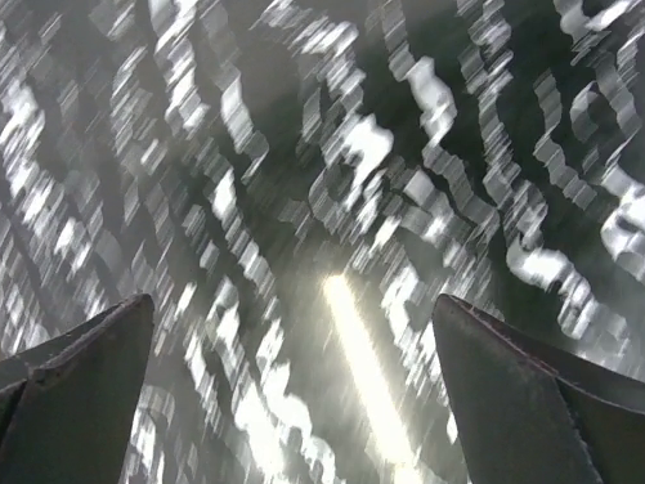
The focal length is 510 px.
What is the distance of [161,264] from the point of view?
0.440 metres

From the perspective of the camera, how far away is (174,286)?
17.20 inches

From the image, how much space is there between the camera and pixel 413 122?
1.121 feet

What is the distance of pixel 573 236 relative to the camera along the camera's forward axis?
31.4 cm

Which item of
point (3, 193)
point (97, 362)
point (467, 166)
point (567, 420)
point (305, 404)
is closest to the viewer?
point (567, 420)

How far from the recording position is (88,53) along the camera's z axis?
44.1 centimetres

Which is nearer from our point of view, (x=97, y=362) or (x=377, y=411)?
(x=97, y=362)

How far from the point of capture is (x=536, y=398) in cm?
8.9

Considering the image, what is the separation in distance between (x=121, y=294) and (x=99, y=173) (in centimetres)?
11.4

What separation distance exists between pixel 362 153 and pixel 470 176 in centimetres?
7.5

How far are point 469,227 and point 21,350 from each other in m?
0.484

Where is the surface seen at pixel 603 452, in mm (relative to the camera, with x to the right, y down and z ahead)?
(38, 29, 70)

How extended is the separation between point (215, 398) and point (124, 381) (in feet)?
1.092

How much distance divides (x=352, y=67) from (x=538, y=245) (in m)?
0.172

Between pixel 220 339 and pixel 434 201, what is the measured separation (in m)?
0.212

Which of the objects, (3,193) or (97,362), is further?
(3,193)

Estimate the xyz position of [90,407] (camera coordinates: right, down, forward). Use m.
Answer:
(-0.048, 0.034, 0.102)

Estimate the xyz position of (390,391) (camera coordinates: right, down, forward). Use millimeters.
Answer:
(50, 110, 373)

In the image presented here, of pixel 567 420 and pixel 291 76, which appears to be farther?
pixel 291 76

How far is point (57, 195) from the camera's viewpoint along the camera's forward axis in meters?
0.478

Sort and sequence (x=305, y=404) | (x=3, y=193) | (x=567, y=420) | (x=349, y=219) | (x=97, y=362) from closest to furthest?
(x=567, y=420)
(x=97, y=362)
(x=349, y=219)
(x=305, y=404)
(x=3, y=193)

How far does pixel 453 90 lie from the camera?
32.9cm

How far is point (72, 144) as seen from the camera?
0.462 m
